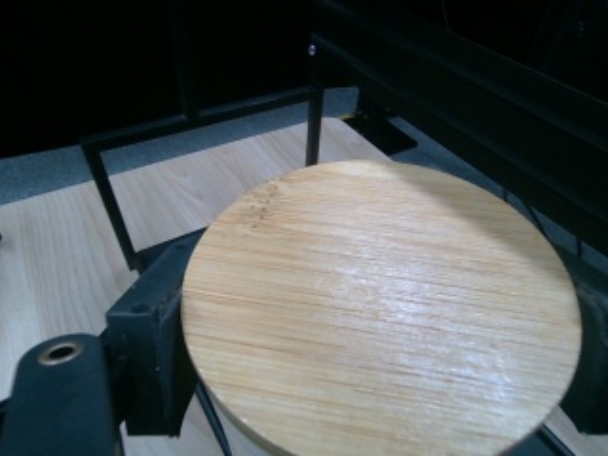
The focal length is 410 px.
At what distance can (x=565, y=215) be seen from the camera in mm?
213

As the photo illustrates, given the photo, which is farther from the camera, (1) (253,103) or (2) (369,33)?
(1) (253,103)

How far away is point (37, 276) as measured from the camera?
0.381m

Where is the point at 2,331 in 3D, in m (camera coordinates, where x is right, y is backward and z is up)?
(-0.244, -0.340, -0.084)

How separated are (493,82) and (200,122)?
0.712 ft

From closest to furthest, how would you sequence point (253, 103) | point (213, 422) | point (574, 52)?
1. point (213, 422)
2. point (253, 103)
3. point (574, 52)

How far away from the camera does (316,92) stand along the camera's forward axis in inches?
14.84

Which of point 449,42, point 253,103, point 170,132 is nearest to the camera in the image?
point 449,42

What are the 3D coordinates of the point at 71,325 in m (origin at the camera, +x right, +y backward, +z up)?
(-0.192, -0.346, -0.081)

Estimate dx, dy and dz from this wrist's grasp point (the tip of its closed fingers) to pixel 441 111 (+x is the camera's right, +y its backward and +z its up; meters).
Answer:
(0.075, -0.148, 0.083)

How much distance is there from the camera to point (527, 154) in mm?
220

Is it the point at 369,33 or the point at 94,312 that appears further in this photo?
the point at 94,312

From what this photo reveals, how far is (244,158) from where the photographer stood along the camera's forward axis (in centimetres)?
52.8

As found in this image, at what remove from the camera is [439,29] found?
241 millimetres

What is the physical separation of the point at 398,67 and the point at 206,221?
0.258 meters

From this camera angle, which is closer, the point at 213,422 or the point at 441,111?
the point at 441,111

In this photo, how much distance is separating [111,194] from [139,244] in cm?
9.5

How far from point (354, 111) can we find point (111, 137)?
158.0 centimetres

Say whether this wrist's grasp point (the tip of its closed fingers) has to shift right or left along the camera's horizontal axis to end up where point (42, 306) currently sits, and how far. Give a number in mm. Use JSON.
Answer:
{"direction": "left", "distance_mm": 236}

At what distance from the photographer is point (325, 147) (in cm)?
55.8

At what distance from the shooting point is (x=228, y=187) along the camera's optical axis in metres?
0.488

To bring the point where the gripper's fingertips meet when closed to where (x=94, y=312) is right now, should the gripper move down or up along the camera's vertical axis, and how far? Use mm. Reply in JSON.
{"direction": "down", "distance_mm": 64}

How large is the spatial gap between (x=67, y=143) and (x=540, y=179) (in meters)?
1.491

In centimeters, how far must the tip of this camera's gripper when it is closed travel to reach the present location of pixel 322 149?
45.8

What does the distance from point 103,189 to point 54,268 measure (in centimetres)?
12.1

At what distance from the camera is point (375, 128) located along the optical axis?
5.516 ft

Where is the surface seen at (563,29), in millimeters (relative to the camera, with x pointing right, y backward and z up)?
(805, -1244, 616)
